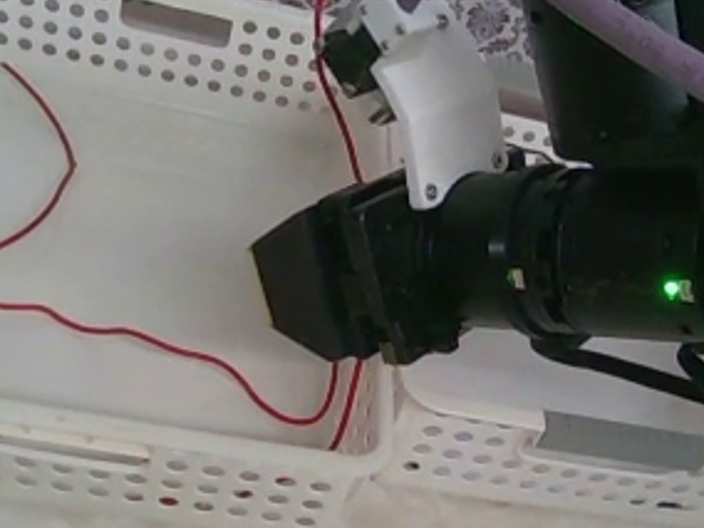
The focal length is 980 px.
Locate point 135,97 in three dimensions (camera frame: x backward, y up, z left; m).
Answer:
(-0.634, 0.106, 0.139)

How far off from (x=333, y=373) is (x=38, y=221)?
183 mm

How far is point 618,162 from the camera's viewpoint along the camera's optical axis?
0.283 metres

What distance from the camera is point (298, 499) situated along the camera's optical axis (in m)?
0.398

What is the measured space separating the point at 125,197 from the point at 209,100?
10.5cm

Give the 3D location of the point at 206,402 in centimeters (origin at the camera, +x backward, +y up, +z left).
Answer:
(-47.7, -6.9, 7.1)

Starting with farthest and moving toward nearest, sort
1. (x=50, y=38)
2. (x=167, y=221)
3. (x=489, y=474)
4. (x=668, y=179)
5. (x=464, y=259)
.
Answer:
(x=50, y=38), (x=167, y=221), (x=489, y=474), (x=464, y=259), (x=668, y=179)

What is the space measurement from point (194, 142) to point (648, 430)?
1.097 ft

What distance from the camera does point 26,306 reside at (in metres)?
0.488

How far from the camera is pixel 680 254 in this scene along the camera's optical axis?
276 millimetres

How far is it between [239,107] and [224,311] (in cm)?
17.3

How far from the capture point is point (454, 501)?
475mm

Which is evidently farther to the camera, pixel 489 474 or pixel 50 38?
pixel 50 38

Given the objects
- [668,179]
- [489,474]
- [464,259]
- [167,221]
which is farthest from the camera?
[167,221]

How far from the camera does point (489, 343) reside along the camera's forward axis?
0.558 metres

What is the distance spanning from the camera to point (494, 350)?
0.556m

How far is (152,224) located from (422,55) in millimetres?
266

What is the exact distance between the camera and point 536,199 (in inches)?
12.36

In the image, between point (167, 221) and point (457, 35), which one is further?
point (167, 221)

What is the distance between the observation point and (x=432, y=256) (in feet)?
1.116

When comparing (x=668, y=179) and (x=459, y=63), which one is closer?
(x=668, y=179)

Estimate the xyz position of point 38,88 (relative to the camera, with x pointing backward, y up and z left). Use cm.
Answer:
(-61.9, 10.9, 19.6)

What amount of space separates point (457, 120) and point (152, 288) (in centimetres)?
23.9
